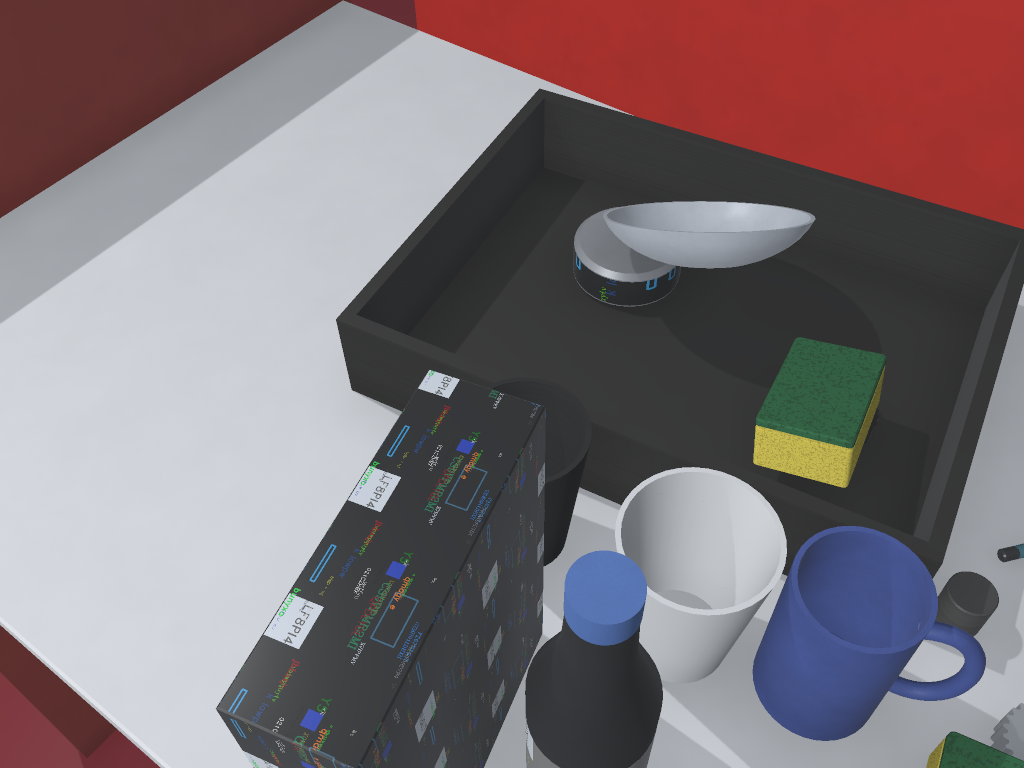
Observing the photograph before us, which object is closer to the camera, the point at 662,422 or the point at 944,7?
the point at 662,422

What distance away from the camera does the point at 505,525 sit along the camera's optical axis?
16.58 inches

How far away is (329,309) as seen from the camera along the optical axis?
0.773m

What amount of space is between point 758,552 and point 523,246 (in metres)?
0.366

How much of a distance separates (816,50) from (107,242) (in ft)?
2.166

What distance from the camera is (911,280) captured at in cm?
77.2

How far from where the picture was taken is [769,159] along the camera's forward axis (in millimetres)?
763

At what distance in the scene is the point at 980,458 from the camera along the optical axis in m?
0.672

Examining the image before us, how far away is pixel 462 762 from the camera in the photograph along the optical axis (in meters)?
0.485

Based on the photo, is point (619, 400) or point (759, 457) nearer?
point (759, 457)

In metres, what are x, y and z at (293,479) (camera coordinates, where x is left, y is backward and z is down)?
(0.149, -0.671, 0.065)

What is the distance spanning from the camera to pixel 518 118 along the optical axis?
80.3cm

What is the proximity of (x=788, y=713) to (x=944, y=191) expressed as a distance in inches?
23.44

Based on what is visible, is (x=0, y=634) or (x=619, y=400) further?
(x=0, y=634)

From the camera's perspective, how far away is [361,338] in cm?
66.4

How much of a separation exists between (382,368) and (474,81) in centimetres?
41.1

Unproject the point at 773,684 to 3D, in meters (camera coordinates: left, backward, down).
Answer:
(-0.143, -0.541, 0.165)

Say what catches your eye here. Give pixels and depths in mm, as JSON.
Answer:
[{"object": "sponge", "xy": [819, 411], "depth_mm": 612}, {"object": "mug", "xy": [860, 610], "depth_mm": 557}]
